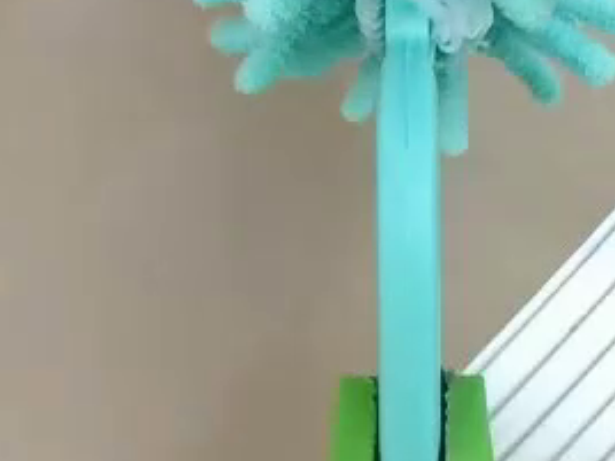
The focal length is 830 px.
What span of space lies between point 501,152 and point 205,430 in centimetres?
21.5

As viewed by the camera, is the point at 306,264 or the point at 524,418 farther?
the point at 524,418

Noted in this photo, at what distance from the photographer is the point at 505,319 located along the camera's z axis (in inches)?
17.05

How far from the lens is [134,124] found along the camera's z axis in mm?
427

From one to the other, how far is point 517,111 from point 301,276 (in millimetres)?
144

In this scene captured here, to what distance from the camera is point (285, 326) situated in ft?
1.41

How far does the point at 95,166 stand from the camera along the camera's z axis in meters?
0.43

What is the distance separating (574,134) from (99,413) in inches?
11.67

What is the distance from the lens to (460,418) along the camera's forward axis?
0.13m

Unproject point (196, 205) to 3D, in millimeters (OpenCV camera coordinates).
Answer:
(-58, -13, 429)

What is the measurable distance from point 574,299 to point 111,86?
0.35 metres

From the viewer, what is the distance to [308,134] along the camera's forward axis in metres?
0.43

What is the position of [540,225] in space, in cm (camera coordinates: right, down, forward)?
(12.4, -0.2, 43.3)

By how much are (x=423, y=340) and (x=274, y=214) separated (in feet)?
1.00

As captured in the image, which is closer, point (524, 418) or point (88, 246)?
point (88, 246)

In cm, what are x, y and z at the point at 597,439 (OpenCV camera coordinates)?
(21.2, 15.6, 57.5)

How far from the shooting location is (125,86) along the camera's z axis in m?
0.43

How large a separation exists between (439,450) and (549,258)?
327 mm

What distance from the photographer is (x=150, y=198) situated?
428 millimetres

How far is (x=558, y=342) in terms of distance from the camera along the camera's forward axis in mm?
574
